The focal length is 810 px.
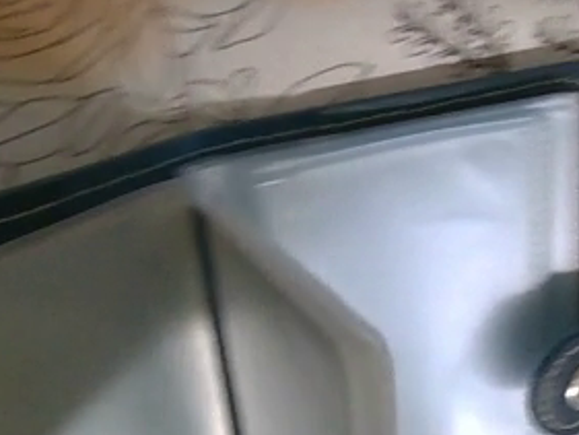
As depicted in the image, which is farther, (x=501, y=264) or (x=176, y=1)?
(x=501, y=264)

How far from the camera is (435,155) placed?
134 mm

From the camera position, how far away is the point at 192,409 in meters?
0.12

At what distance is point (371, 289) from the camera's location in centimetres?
13.4

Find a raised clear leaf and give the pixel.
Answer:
(334, 431)

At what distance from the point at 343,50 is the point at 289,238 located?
3.2 cm

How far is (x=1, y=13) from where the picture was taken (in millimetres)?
113

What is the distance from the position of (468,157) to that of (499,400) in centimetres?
5.1

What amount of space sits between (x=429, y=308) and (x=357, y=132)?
0.03 meters

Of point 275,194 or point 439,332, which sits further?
point 439,332

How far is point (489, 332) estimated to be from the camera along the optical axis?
0.15 meters

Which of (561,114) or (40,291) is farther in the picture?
(561,114)

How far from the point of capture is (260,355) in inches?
4.38

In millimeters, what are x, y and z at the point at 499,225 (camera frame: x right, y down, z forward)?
(38, 1, 143)

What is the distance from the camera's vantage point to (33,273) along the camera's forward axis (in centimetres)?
10.8

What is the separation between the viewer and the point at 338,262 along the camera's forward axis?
0.13 metres

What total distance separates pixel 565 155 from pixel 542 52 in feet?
0.06

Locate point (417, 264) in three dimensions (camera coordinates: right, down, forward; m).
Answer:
(0.022, 0.008, 0.137)
